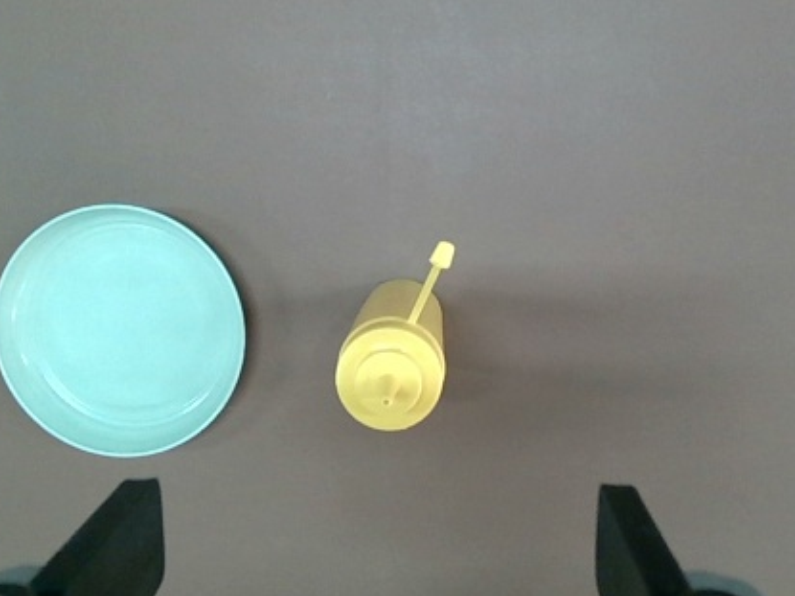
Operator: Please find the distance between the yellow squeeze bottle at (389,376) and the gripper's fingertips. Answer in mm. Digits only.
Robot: 249
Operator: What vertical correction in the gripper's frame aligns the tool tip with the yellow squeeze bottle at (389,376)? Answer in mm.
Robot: down by 48
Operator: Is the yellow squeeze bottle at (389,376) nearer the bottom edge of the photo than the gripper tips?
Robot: no
